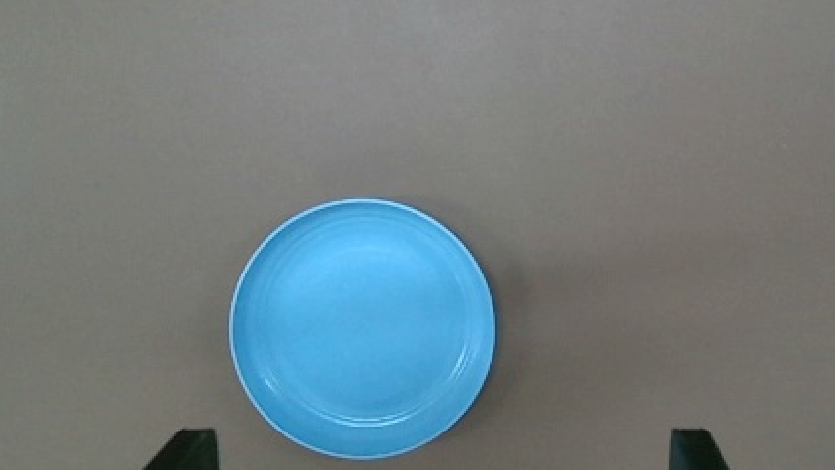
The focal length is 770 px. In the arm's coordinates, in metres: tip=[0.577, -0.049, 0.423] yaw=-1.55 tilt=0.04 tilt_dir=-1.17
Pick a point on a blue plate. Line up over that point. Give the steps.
Blue plate: pixel (360, 309)
Spot straight below the gripper: (463, 194)
Error right in the picture: about -0.081 m
Error up in the picture: about -0.086 m
Picture right, in the arm's axes = (cos(yaw), sin(yaw)) = (cos(-1.55), sin(-1.55)) = (0.021, -1.000)
Picture up, in the arm's axes = (-sin(yaw), cos(yaw)) = (1.000, 0.021)
Move = error right * picture right + error up * picture up = -0.081 * (0.021, -1.000) + (-0.086) * (1.000, 0.021) = (-0.088, 0.079) m
Target = tip + move = (0.577, -0.049) + (-0.088, 0.079) = (0.489, 0.030) m
Distance to move = sqrt((-0.088)^2 + 0.079^2) = 0.118 m
Lined up before moving (within 0.02 m)? 0.118 >= 0.02, so no
